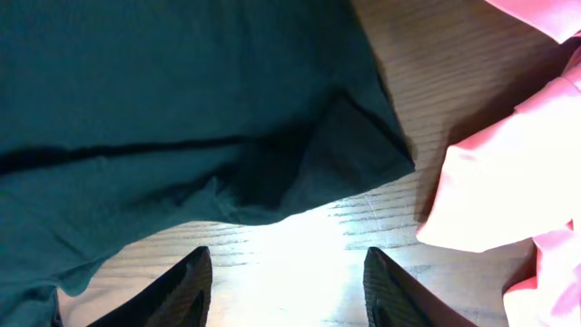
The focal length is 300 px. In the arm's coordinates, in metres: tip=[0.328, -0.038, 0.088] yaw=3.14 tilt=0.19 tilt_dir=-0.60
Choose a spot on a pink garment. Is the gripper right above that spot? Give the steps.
Pink garment: at (509, 194)
Where the gripper would land: (312, 174)
Error right in the image ≈ 0.105 m
Error up in the image ≈ -0.002 m
Image right, in the arm's axes = (cos(yaw), sin(yaw)) = (cos(3.14), sin(3.14)) = (-1.000, 0.002)
Image up, in the arm's axes = (-sin(yaw), cos(yaw)) = (-0.002, -1.000)
Move = error right × image right + error up × image up = 0.105 × (-1.000, 0.002) + (-0.002) × (-0.002, -1.000) = (-0.105, 0.002) m
Goal = tip + move = (0.328, -0.038) + (-0.105, 0.002) = (0.223, -0.036) m
Distance to move = √((-0.105)² + 0.002²) = 0.105 m
Lined up (within 0.02 m)? 0.105 ≥ 0.02, so no
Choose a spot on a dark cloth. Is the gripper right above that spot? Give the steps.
Dark cloth: at (196, 109)
Where the gripper would land: (312, 174)
Error right in the image ≈ -0.076 m
Error up in the image ≈ 0.036 m
Image right, in the arm's axes = (cos(yaw), sin(yaw)) = (cos(3.14), sin(3.14)) = (-1.000, 0.002)
Image up, in the arm's axes = (-sin(yaw), cos(yaw)) = (-0.002, -1.000)
Move = error right × image right + error up × image up = -0.076 × (-1.000, 0.002) + 0.036 × (-0.002, -1.000) = (0.076, -0.036) m
Goal = tip + move = (0.328, -0.038) + (0.076, -0.036) = (0.404, -0.074) m
Distance to move = √(0.076² + (-0.036)²) = 0.084 m
Lined up (within 0.02 m)? 0.084 ≥ 0.02, so no
